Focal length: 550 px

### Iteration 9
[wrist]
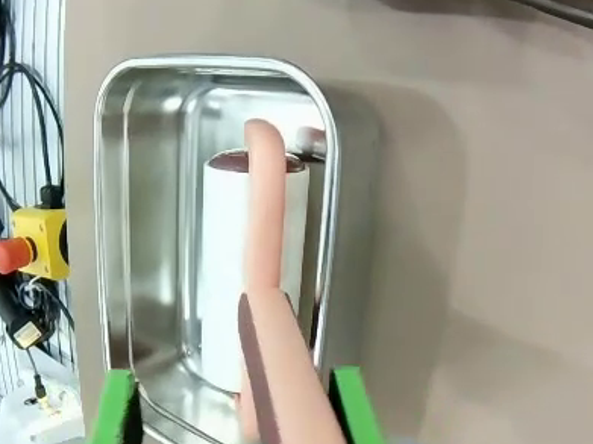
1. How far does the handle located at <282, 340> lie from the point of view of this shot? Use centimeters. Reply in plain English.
Maybe 14.8 centimetres.

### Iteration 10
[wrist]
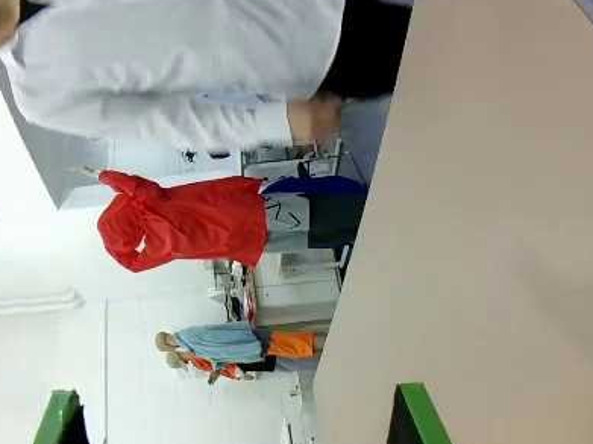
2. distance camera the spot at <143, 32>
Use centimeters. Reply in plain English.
About 88.8 centimetres.
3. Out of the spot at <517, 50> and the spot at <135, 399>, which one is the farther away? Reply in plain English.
The spot at <135, 399> is further away.
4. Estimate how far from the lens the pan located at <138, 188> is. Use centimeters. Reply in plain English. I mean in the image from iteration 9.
Its depth is about 26.7 centimetres.
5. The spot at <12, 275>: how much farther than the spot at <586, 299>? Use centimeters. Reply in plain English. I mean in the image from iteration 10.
Roughly 480.7 centimetres.
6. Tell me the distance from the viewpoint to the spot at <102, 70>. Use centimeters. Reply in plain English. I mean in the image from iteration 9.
I'd say 32.1 centimetres.
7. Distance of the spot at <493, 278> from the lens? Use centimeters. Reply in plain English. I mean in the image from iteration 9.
About 21.0 centimetres from the camera.
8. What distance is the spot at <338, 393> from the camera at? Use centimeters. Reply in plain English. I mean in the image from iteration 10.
Close to 98.7 centimetres.
